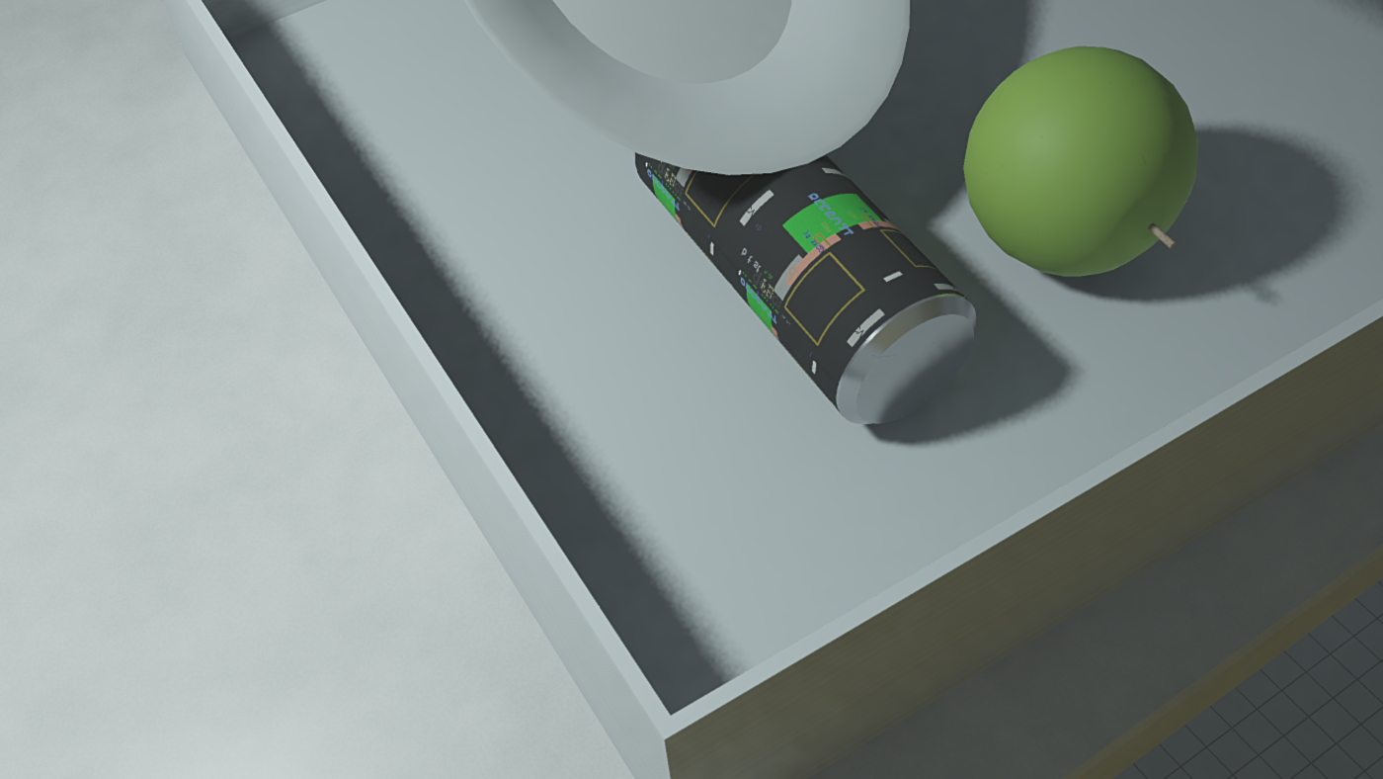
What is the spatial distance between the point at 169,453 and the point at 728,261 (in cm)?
19.7

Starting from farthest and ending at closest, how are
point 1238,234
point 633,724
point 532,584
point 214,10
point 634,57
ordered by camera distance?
point 214,10 > point 1238,234 > point 634,57 > point 532,584 > point 633,724

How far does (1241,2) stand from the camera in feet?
1.99

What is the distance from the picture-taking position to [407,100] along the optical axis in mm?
597

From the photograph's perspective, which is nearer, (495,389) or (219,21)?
(495,389)

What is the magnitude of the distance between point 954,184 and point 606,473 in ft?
0.57

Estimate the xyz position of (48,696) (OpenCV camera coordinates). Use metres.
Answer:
(-0.192, 0.091, 0.449)

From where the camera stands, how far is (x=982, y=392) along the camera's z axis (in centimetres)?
49.5

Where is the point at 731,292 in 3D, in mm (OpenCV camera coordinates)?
(14, -34, 527)

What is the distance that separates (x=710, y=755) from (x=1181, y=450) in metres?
0.15

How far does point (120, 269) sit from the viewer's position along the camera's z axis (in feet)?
1.82

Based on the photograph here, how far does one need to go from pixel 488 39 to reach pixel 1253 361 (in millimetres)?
323

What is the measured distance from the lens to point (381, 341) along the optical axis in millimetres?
479

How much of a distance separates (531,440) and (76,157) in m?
0.24

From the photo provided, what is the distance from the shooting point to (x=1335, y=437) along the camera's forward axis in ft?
1.53

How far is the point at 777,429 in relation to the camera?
0.49m

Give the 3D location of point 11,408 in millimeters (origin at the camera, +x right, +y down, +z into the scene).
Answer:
(-233, 7, 516)

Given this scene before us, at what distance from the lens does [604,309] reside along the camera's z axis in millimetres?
525

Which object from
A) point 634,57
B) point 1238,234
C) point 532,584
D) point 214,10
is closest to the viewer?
point 532,584

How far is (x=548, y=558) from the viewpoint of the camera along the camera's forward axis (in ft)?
1.25

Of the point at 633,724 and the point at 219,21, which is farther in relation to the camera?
the point at 219,21

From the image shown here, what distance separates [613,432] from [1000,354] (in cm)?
13.2
